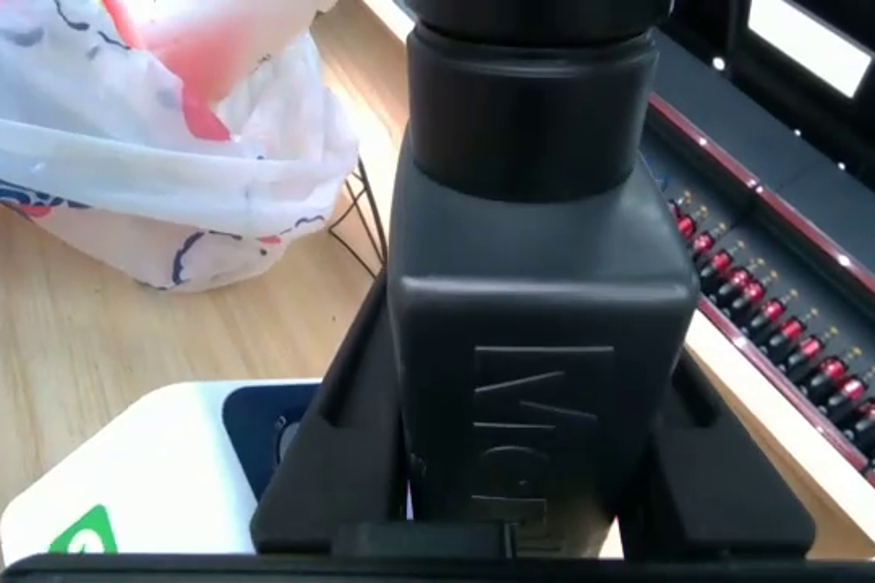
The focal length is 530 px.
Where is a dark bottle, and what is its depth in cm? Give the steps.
Pixel: (812, 345)
Edge pixels: (786, 371), (829, 327)
Span in pixels = sqrt((829 - 786)^2 + (371 - 327)^2) = 62 px
True span ≈ 17.6 cm
Distance = focal length * true span / span in pixels = 530 * 17.6 / 62 = 150.5 cm
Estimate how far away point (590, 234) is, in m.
0.062
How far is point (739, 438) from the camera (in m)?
0.079
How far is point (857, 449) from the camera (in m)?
1.392
